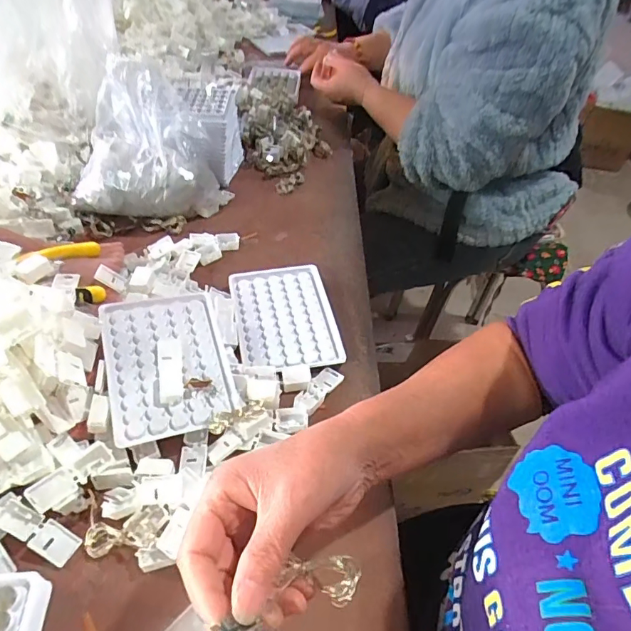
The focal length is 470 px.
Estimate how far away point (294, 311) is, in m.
0.452
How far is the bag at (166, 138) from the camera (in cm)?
56.1
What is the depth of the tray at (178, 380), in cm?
38.3
